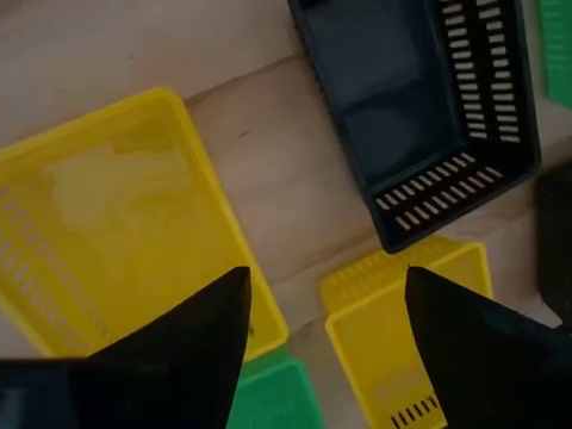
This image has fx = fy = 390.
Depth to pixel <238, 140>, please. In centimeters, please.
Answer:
23.6cm or so.
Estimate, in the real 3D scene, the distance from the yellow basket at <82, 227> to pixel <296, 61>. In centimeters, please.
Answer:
My estimate is 15.9cm.
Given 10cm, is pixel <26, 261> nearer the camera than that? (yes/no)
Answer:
No
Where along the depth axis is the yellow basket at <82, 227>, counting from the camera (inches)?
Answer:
The depth is 9.1in.
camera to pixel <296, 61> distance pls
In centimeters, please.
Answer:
It's about 22.7cm away.
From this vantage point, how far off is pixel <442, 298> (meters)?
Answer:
Looks like 0.083m.
